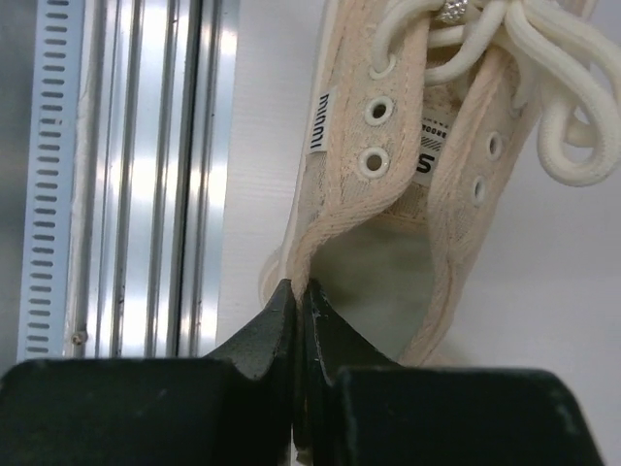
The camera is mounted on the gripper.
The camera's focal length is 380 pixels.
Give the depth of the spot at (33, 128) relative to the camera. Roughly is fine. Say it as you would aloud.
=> thirteen inches
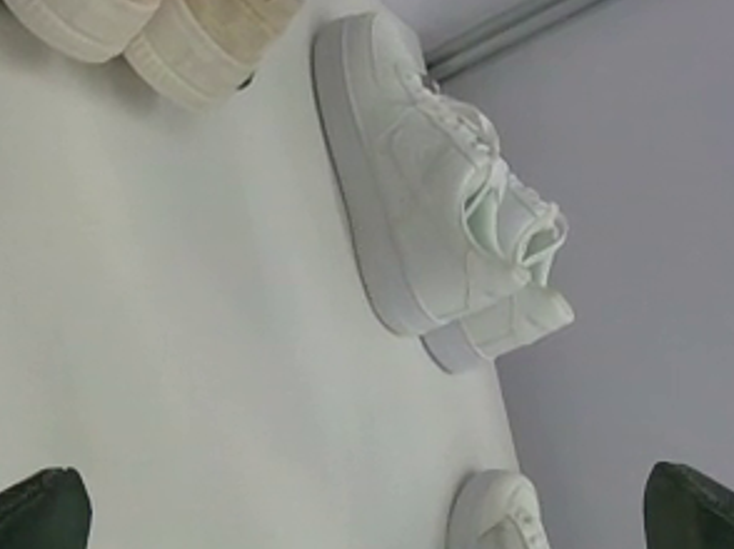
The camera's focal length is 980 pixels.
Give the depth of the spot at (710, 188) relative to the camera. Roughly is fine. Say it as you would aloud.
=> thirty-six inches
